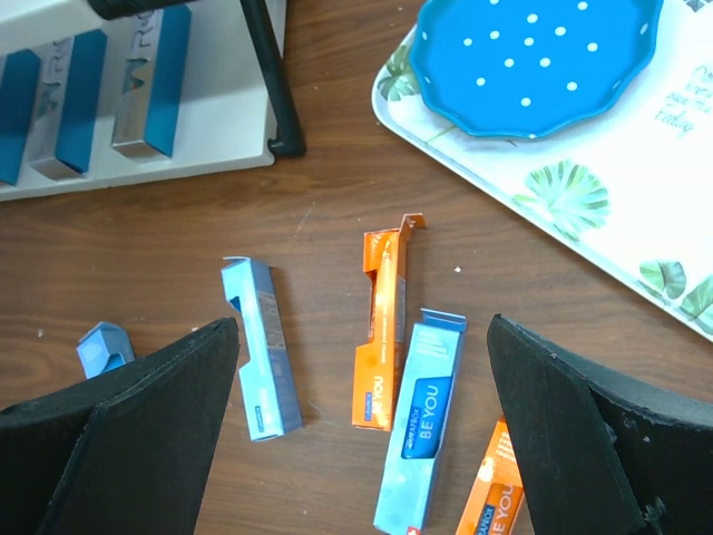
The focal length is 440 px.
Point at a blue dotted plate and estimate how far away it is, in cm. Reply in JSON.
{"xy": [506, 67], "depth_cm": 37.5}
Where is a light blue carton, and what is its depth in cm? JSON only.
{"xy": [431, 367], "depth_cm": 33.5}
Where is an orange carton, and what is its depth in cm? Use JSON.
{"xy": [380, 359], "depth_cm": 34.6}
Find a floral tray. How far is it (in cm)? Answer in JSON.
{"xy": [617, 186], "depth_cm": 33.8}
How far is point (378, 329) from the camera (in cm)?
35.1
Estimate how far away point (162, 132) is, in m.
0.455
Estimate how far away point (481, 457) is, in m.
0.343
